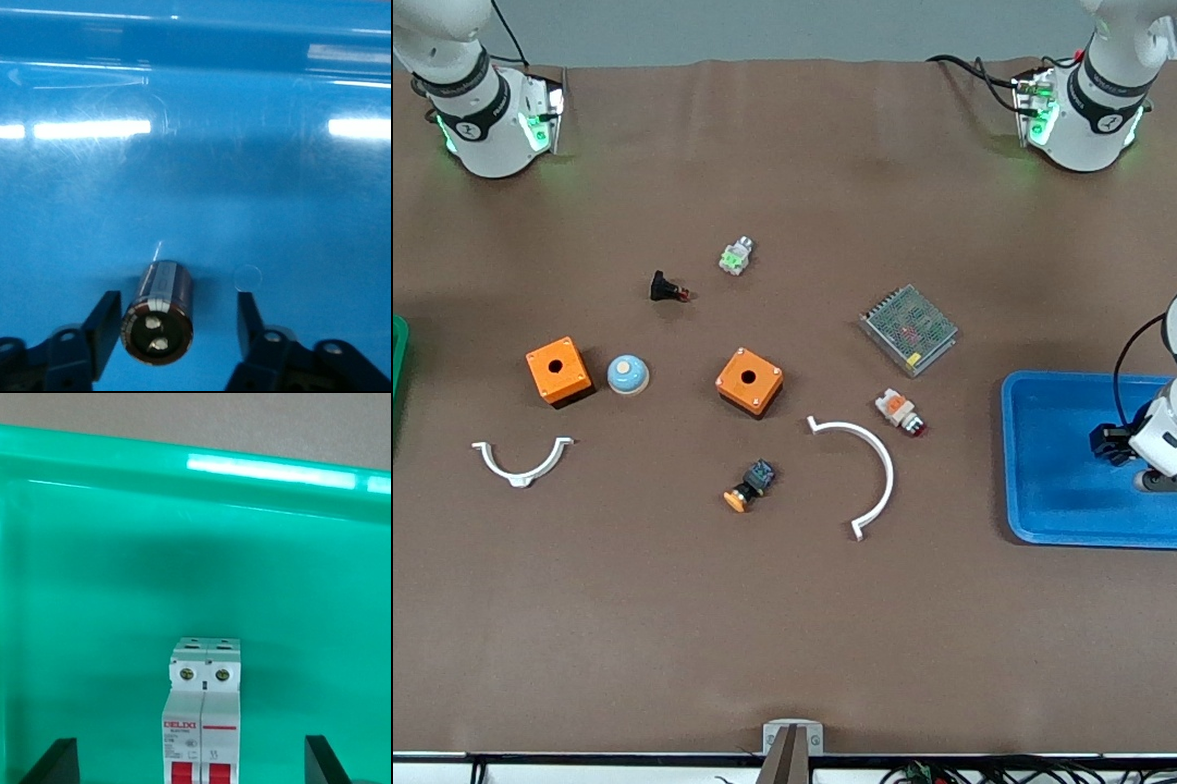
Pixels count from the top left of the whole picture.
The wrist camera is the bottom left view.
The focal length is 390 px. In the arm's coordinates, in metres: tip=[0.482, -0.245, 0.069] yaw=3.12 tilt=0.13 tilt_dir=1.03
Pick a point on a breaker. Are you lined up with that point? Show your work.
Breaker: at (203, 721)
Going straight down, the gripper lands at: (193, 732)
Error right in the picture ≈ 0.004 m
Error up in the picture ≈ 0.005 m
Picture right, in the arm's axes = (cos(yaw), sin(yaw)) = (cos(3.12), sin(3.12)) = (-1.000, 0.022)
Picture up, in the arm's axes = (-sin(yaw), cos(yaw)) = (-0.022, -1.000)
Move = error right * picture right + error up * picture up = 0.004 * (-1.000, 0.022) + 0.005 * (-0.022, -1.000) = (-0.004, -0.005) m
New position = tip + move = (0.482, -0.245) + (-0.004, -0.005) = (0.478, -0.250) m
Distance to move = sqrt((-0.004)^2 + (-0.005)^2) = 0.006 m
Lined up (within 0.02 m)? 0.006 < 0.02, so yes
